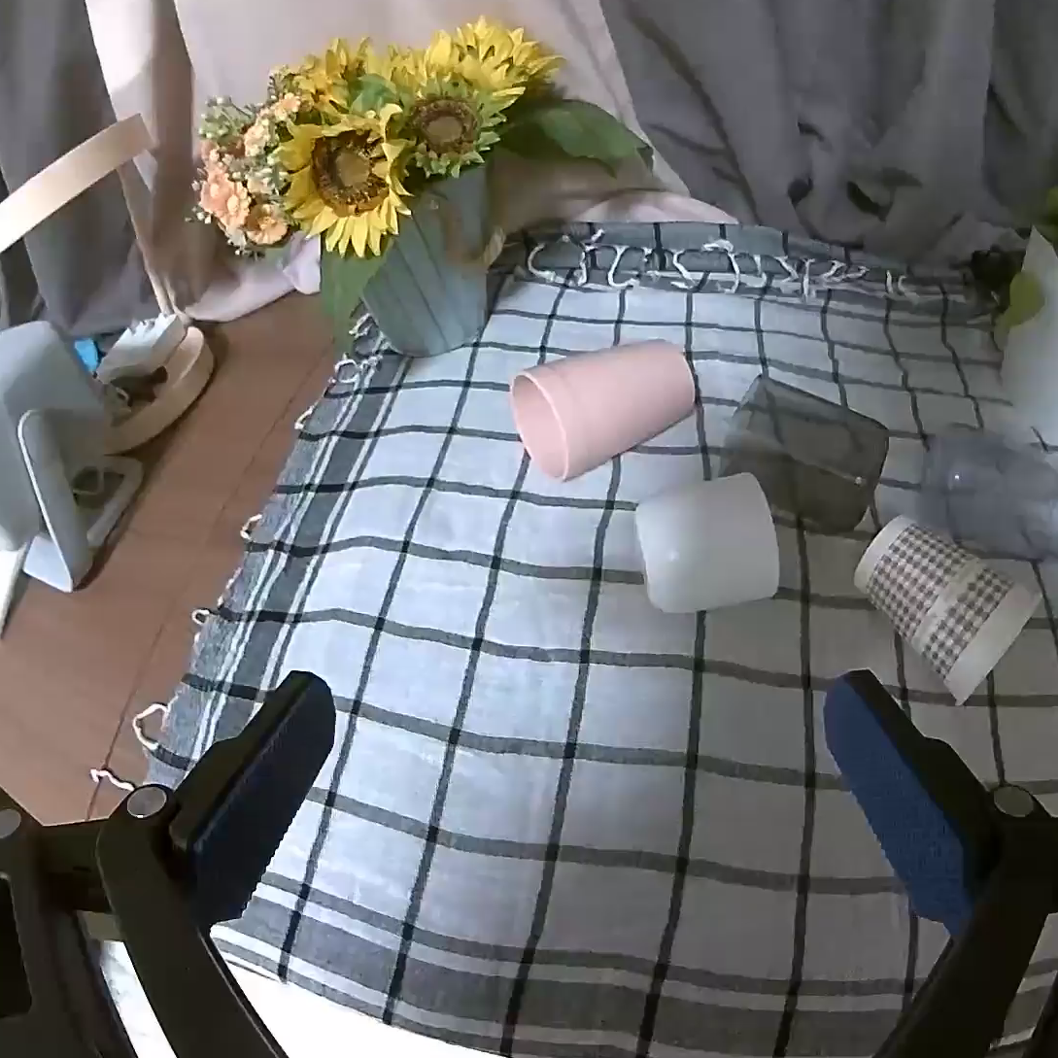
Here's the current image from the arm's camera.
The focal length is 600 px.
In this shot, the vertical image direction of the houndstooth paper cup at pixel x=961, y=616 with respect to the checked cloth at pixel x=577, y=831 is up.
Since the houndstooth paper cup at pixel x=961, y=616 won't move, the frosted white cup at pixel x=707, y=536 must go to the right in the image to meet it.
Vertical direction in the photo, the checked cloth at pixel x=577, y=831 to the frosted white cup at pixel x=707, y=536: up.
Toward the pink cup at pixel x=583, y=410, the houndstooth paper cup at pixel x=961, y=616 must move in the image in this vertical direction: up.
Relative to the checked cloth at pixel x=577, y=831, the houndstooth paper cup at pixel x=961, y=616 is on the right in the image.
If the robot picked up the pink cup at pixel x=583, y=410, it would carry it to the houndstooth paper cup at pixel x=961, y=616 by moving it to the right in the frame.
